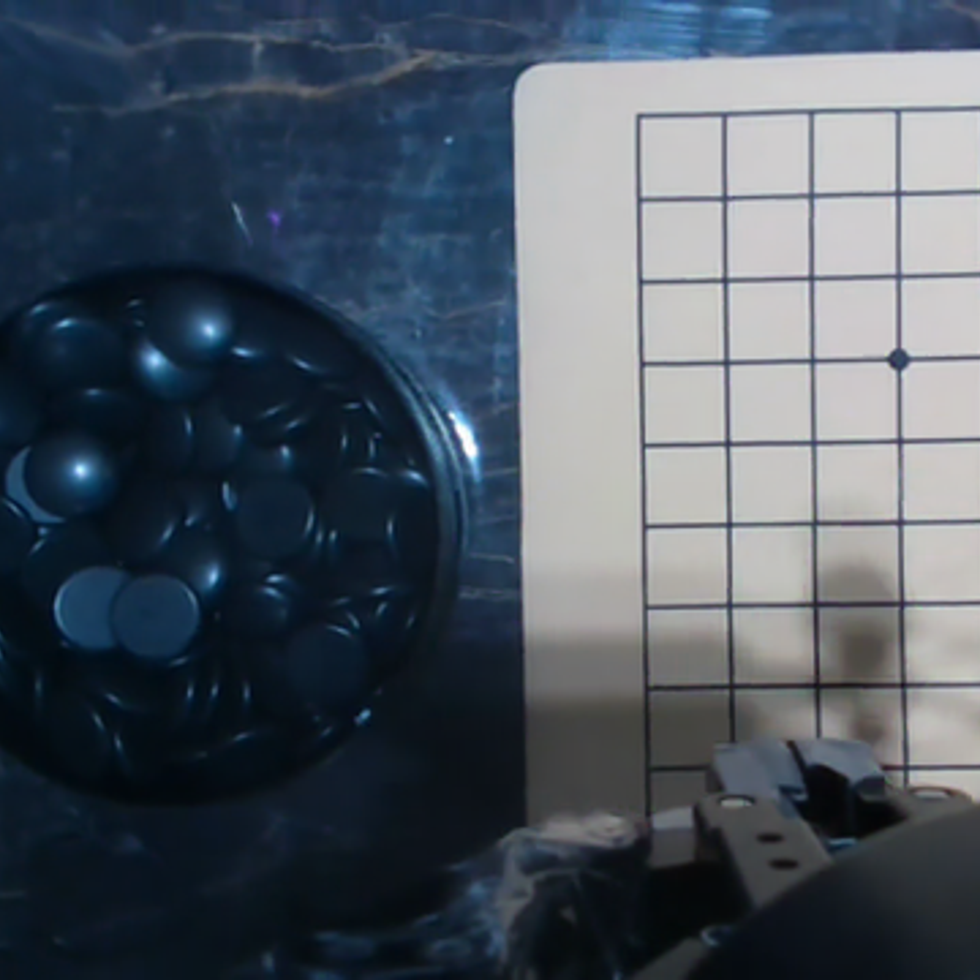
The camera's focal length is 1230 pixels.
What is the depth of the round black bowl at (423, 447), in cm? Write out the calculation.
Real size ≈ 13.0 cm
Edges: (11, 753), (328, 311)
Size in pixels = √((328 - 11)² + (753 - 311)²) = 544 px
Depth = focal length × real size / size in pixels = 1230 × 13.0 / 544 = 29.4 cm
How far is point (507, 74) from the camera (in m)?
0.339
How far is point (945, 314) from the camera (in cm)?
34.0
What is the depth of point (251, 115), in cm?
34.0
